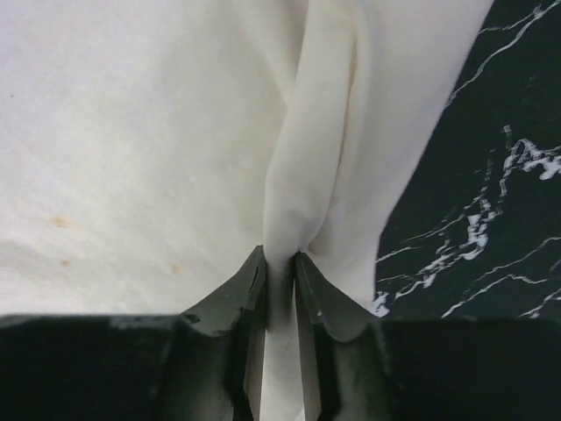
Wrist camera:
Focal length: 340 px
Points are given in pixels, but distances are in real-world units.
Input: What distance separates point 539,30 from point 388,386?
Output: 172 millimeters
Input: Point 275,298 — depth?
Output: 145 millimeters
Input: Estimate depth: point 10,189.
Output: 125 millimeters
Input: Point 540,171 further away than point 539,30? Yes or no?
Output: yes
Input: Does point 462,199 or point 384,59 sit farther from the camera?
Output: point 462,199
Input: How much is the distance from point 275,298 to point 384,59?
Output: 106 millimeters
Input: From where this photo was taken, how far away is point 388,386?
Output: 30 millimeters
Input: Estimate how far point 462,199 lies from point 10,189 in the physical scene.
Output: 199 millimeters
